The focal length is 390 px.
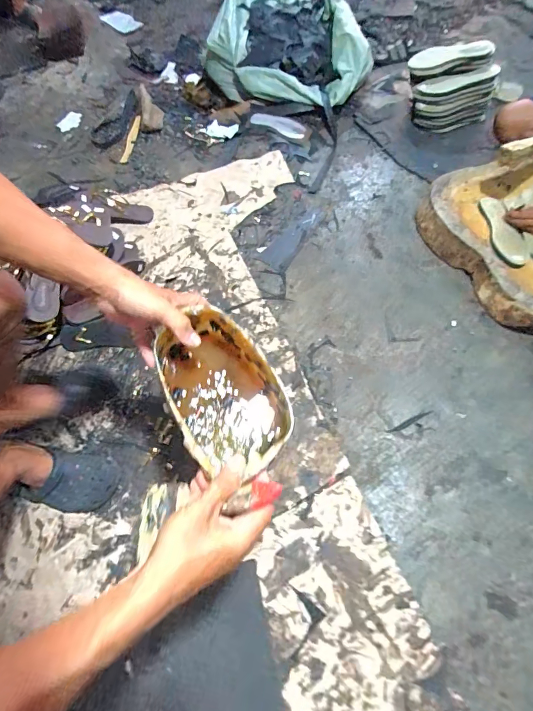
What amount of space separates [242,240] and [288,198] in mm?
214

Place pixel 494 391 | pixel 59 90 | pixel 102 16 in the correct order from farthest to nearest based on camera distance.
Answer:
pixel 102 16
pixel 59 90
pixel 494 391

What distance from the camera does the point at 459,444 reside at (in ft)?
2.937

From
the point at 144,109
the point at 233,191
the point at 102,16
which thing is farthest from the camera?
the point at 102,16

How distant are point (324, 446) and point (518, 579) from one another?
405mm

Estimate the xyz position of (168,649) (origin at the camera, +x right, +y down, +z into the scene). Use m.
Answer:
(-0.171, 0.492, 0.808)

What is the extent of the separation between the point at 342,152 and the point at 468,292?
622 millimetres

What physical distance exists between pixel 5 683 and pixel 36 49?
2.461 meters

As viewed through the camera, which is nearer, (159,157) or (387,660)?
(387,660)

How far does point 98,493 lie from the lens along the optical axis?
0.890 meters

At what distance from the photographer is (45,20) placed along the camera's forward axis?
1.738 m

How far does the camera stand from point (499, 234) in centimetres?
97.6

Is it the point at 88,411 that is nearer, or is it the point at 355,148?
the point at 88,411

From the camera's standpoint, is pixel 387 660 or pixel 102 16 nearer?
pixel 387 660

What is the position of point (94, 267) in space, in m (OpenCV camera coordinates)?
(-0.196, -0.105, 0.436)

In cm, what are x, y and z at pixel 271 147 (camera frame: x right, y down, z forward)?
(1.6, -74.7, 127.0)

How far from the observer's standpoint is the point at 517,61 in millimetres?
1303

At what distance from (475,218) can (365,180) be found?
0.360 metres

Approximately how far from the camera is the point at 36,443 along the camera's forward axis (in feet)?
3.072

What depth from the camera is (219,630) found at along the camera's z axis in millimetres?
809

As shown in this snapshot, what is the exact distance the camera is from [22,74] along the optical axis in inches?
67.17

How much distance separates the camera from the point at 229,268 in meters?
1.094

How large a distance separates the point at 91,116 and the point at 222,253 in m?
0.938
